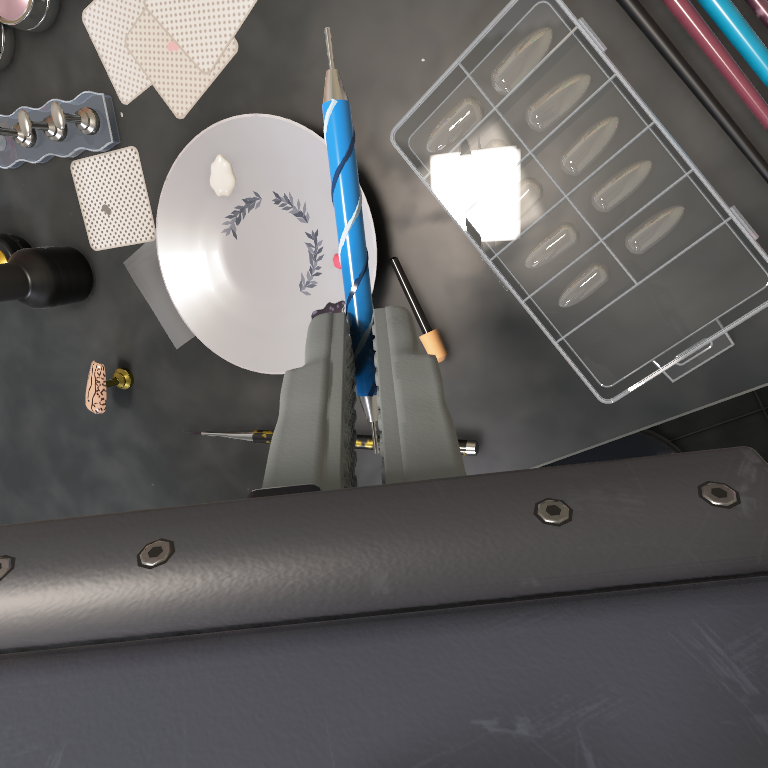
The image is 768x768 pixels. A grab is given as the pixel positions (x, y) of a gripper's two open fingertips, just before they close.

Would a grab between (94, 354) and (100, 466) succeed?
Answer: No

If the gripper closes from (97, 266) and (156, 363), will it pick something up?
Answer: No

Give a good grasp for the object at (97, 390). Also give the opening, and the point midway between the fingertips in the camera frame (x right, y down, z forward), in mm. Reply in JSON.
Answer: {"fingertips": [[117, 436], [120, 320]], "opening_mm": 75, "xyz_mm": [-158, -2, 338]}

